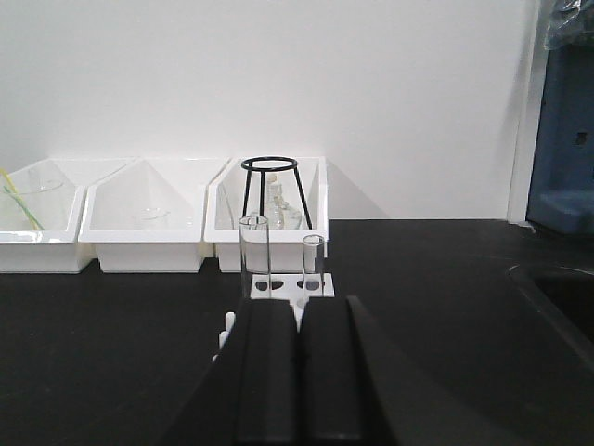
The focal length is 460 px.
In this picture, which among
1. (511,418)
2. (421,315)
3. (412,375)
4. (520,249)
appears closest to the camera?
(412,375)

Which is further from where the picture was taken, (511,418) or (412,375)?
(511,418)

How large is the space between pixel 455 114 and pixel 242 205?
372 millimetres

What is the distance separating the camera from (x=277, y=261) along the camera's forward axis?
1.963 feet

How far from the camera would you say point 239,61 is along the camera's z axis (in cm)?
73.1

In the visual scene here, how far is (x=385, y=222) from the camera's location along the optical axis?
788 mm

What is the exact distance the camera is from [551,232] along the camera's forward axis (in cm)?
71.7

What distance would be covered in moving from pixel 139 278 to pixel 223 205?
143 mm

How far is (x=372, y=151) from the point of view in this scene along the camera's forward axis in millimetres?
770

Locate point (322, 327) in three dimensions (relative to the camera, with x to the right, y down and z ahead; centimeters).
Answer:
(0.6, 2.6, 10.0)

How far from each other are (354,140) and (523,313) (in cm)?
37.5

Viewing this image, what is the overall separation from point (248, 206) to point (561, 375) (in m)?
0.458

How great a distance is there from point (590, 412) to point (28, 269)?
64.4 cm

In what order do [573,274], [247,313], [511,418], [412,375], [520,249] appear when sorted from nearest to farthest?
1. [412,375]
2. [247,313]
3. [511,418]
4. [573,274]
5. [520,249]

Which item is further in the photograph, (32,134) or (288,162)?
(32,134)

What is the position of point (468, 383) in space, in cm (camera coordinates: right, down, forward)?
(14.9, 15.2, 40.2)

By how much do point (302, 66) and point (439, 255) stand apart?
1.175 feet

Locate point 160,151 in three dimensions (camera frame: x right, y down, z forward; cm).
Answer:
(-23.1, -9.6, 78.2)

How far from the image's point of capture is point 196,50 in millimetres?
728

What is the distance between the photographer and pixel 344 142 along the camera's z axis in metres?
0.766

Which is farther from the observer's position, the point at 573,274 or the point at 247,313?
the point at 573,274

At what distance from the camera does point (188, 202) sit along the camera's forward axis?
2.609ft

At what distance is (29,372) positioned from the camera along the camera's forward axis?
1.394 ft
